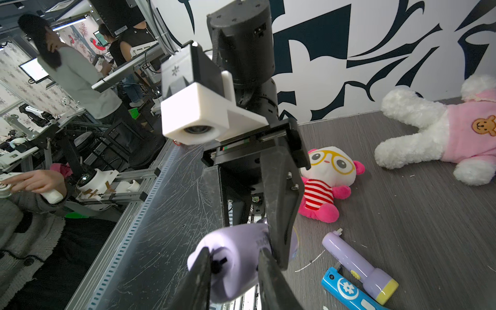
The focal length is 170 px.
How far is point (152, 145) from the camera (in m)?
1.289
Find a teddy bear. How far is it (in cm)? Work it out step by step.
Position in the image: (331, 175)
Endpoints: (305, 216), (342, 151)
Apparent size = √((342 - 305)² + (216 - 151)²) = 75 px
Actual size ≈ 17.8 cm
Depth = focal length · actual size / apparent size = 170 · 17.8 / 75 = 40.3 cm
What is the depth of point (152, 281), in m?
0.467
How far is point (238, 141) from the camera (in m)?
0.169
